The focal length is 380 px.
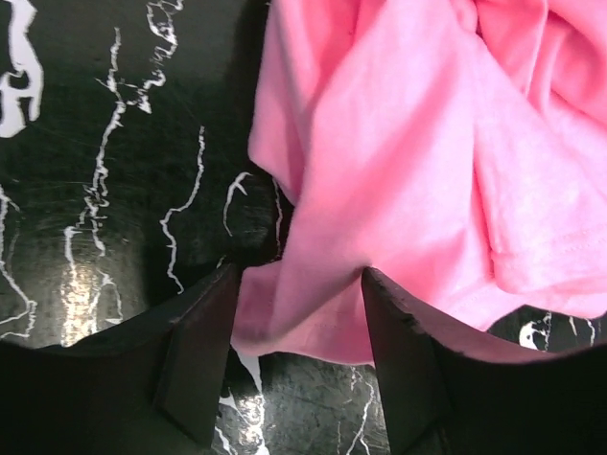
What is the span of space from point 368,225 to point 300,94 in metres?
0.054

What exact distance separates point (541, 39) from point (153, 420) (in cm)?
20.2

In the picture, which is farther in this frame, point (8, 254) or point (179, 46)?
point (179, 46)

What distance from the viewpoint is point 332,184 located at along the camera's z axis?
0.448 ft

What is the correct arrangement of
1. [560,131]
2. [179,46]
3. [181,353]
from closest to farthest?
[181,353] → [179,46] → [560,131]

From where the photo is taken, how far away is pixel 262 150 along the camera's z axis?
0.148 meters

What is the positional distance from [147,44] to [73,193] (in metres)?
0.065

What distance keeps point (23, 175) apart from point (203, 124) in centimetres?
6.7

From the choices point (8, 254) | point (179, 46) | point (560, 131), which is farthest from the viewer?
point (560, 131)

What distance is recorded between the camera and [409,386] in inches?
3.39

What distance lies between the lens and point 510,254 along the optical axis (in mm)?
167

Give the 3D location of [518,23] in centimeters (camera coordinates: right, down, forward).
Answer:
(9.5, -9.1, 16.5)

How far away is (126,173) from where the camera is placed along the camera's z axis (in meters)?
0.143

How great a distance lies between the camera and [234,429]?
151mm

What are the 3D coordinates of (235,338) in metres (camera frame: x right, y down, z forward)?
(-0.027, 0.045, 0.150)

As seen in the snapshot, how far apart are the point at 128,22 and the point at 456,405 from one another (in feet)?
0.550

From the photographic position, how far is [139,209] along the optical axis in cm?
14.4

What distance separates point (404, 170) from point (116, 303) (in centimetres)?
11.8

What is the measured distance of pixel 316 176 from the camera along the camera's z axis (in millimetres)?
134

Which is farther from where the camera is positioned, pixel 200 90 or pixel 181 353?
pixel 200 90

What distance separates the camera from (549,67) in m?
0.168

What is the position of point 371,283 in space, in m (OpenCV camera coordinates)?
(0.024, 0.020, 0.132)

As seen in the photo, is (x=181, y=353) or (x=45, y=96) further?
(x=45, y=96)
